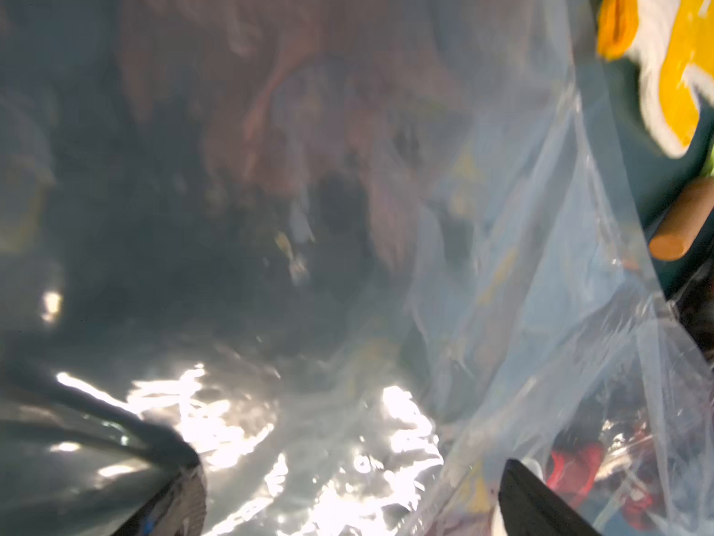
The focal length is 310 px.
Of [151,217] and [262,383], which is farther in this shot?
[262,383]

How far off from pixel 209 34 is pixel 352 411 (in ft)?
0.37

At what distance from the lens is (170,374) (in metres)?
0.08

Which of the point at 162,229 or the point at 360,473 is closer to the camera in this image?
the point at 162,229

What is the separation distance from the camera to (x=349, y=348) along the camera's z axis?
10.7cm

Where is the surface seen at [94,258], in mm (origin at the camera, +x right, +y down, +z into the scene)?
(-54, -2, 62)

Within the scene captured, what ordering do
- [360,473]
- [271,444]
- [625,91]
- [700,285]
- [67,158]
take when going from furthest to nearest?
[700,285]
[625,91]
[360,473]
[271,444]
[67,158]

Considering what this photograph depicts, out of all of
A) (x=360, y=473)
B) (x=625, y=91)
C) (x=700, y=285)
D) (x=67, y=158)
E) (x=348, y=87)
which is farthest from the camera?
(x=700, y=285)

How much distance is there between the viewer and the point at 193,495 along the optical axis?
0.08 metres

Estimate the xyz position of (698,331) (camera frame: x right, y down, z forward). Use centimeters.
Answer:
(33.6, 5.8, 30.3)

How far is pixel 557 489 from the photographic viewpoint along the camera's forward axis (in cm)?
22.6

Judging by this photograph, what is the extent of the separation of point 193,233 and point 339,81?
0.05 meters

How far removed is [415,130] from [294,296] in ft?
0.19

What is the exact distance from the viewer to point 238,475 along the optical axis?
96mm

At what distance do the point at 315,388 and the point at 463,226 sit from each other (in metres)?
0.08

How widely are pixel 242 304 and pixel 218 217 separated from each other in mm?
22

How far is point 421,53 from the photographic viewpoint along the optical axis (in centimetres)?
8.7

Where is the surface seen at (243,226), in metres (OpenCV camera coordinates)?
(-0.028, -0.009, 0.077)

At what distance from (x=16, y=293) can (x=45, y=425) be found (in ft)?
0.10

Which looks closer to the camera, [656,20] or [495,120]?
[495,120]

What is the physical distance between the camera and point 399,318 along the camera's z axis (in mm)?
116

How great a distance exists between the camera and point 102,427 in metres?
0.07

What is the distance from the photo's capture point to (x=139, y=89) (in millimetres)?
59
